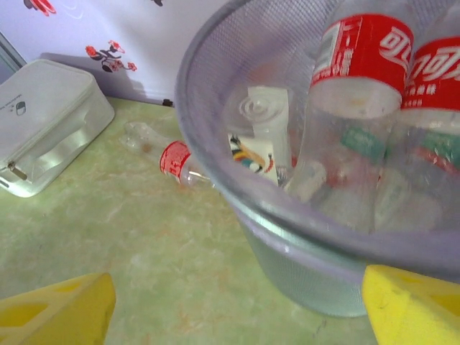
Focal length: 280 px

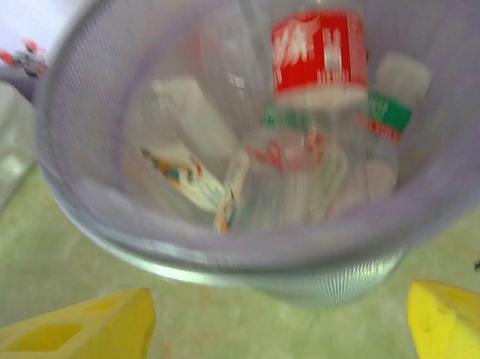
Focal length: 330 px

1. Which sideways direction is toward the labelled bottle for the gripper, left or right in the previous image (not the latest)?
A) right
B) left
A
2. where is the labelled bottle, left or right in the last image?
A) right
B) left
A
